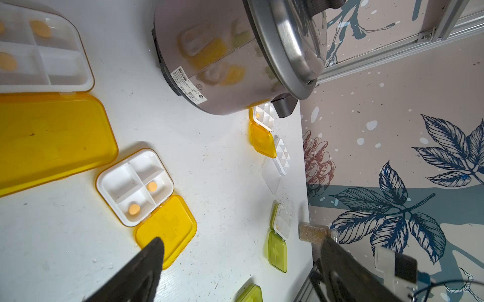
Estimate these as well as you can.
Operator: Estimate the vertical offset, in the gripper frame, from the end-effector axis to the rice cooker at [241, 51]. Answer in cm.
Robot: Up: 9.1 cm.
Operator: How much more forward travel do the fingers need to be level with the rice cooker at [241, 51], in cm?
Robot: Approximately 12.1 cm.
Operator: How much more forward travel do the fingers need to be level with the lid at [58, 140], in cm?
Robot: Approximately 8.4 cm.
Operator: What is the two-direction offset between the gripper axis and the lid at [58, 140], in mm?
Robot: Left: 173 mm, up: 22 mm.
